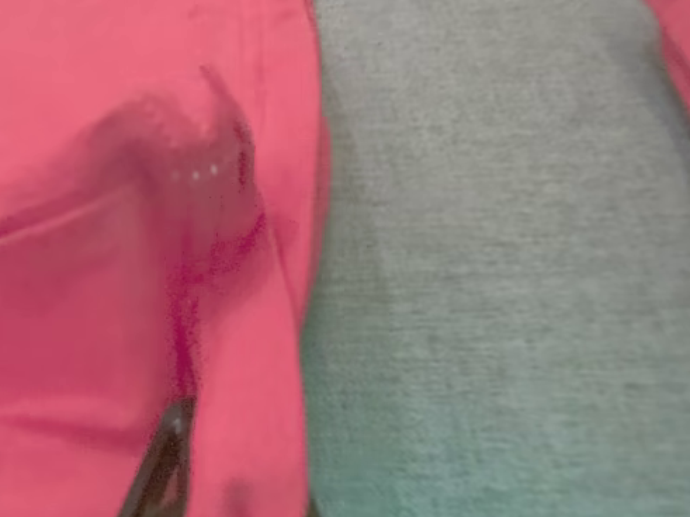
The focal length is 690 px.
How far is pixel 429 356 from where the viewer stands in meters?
0.125

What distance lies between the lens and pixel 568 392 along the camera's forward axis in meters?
0.123

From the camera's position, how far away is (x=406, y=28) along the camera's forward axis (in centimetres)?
19.3

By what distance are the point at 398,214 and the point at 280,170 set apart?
25mm

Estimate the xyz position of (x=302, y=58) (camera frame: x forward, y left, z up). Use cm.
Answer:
(16.9, 1.0, 4.6)

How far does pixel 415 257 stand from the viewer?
0.458ft

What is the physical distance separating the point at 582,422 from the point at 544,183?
0.180 feet

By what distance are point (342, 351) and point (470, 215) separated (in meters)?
0.042

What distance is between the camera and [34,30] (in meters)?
0.190

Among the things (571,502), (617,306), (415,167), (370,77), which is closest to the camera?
(571,502)

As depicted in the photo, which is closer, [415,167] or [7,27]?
[415,167]

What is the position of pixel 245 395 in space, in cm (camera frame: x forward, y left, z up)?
(9.1, 1.3, -1.8)

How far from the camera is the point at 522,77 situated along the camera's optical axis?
0.179 meters

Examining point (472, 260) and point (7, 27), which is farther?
point (7, 27)

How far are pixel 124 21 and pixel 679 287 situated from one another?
14.9 centimetres

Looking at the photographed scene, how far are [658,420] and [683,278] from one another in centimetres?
3.2

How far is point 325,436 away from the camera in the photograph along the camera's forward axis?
0.113 metres

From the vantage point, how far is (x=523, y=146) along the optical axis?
16.3 centimetres

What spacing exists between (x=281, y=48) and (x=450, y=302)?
0.256ft

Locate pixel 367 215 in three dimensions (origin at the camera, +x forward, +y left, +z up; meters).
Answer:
(0.146, -0.004, 0.008)

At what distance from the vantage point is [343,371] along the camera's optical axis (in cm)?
12.1

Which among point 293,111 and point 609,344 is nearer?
point 609,344

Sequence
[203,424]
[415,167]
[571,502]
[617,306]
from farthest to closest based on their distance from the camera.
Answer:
1. [415,167]
2. [617,306]
3. [571,502]
4. [203,424]
